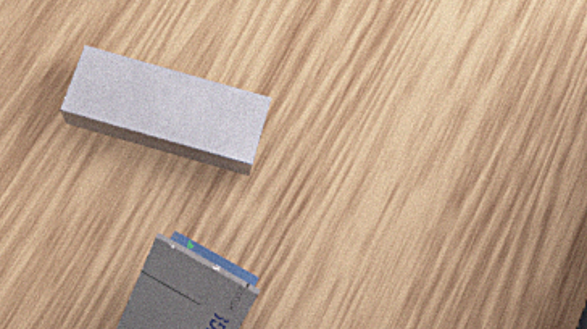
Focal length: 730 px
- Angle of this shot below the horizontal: 71 deg
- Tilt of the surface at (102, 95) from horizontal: 0 deg
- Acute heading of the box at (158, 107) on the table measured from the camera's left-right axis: 14 deg
